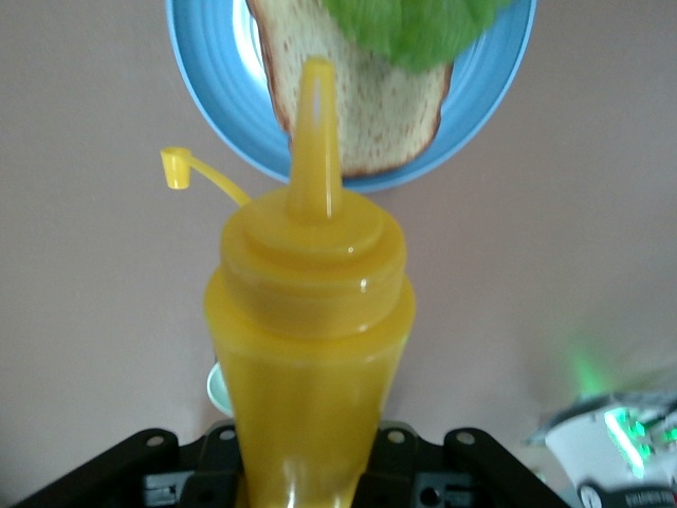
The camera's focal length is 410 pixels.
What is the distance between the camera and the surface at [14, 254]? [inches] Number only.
13.2
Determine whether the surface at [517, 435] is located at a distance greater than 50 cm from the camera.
Yes.
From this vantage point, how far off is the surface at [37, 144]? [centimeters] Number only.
27.3
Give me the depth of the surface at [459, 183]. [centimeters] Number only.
32.6
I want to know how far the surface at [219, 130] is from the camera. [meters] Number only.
0.254
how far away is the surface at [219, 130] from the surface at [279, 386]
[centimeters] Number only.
20.8
